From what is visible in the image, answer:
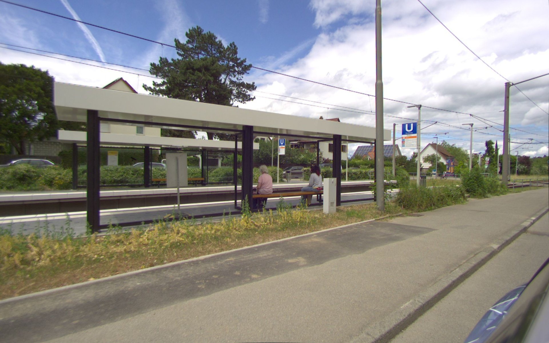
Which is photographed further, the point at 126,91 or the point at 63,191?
the point at 63,191

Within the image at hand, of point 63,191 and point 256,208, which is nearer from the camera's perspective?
point 256,208

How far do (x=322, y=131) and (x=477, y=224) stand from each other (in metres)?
4.86

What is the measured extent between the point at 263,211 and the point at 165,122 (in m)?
3.57

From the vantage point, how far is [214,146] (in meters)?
17.1

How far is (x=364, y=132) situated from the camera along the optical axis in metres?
10.3

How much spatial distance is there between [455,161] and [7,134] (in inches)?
3265

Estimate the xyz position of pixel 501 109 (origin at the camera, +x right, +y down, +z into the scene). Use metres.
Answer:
(19.85, -4.86, 24.37)

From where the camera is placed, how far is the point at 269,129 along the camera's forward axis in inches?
334

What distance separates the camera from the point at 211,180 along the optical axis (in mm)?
20126

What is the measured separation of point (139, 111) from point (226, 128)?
9.73ft

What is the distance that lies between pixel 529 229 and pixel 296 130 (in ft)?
21.8

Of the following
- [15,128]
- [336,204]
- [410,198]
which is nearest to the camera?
[336,204]

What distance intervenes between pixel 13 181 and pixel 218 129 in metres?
13.8

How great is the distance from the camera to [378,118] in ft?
29.4

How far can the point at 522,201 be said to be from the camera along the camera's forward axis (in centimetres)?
1297

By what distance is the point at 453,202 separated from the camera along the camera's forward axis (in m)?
12.6

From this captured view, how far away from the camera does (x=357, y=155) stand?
56439 mm

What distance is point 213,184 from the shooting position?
1988 centimetres

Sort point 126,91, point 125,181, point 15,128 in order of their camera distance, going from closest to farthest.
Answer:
point 126,91 → point 125,181 → point 15,128

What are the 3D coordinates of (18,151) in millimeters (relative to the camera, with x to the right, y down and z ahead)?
(-20033, -1285, 22548)

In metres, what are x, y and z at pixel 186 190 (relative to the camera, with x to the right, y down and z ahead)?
(-4.66, 1.19, 15.72)

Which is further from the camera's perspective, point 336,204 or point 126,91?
point 336,204
